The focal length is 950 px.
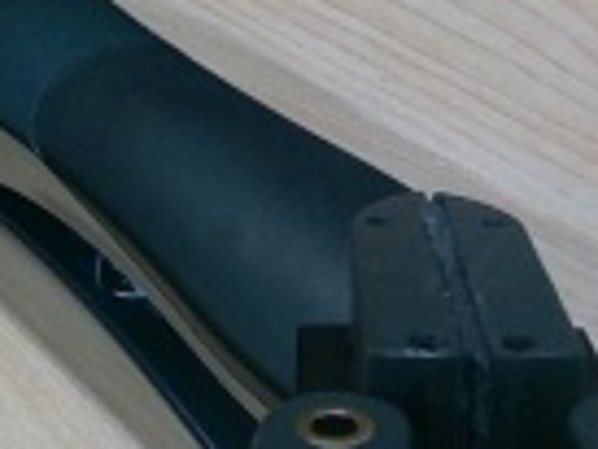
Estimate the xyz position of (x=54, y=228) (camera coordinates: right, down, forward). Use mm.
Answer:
(-58, 1, 229)

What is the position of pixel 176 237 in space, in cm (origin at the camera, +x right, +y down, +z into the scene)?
(-2.0, 0.2, 15.9)

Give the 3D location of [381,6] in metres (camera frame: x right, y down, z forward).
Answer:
(0.023, -0.060, 0.259)

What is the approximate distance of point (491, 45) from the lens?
241 mm

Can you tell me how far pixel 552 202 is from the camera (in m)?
0.208

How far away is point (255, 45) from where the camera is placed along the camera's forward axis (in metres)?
0.261

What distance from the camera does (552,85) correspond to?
228 millimetres

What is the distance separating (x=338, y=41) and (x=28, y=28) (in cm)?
8.9

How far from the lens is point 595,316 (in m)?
0.189

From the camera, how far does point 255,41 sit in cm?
26.2

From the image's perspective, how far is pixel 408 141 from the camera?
228 millimetres

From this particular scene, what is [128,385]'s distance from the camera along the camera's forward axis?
0.673 feet

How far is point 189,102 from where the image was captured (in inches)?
6.96
